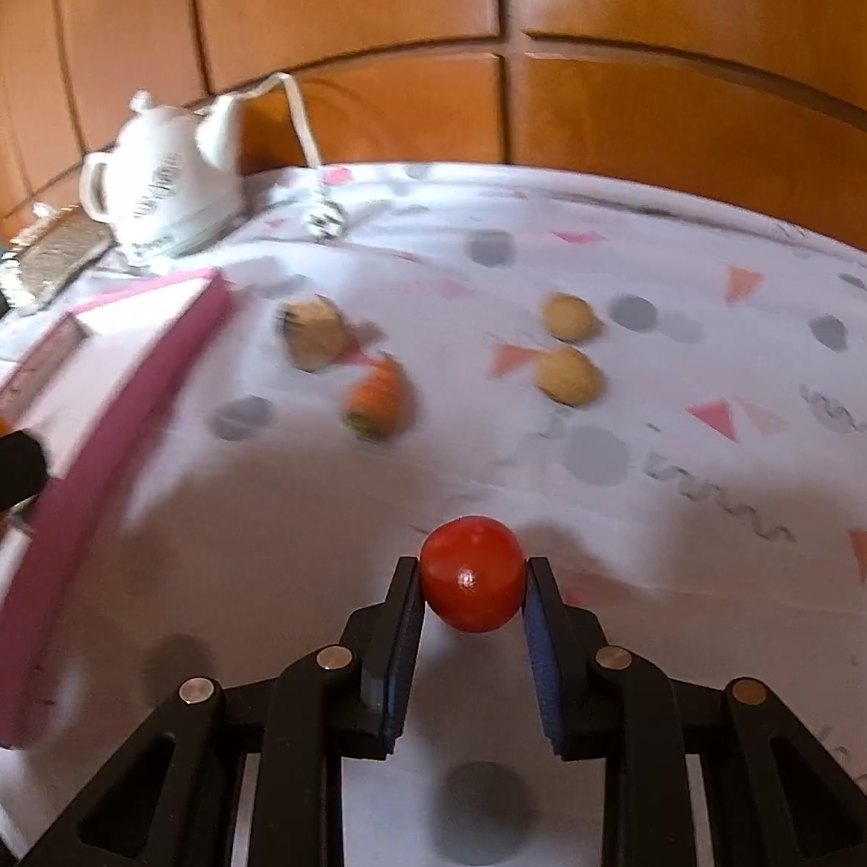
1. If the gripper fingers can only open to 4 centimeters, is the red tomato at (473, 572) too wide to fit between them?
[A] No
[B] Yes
[A]
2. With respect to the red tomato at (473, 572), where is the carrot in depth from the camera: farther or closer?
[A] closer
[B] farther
[B]
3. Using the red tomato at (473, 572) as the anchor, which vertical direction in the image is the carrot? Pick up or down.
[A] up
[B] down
[A]
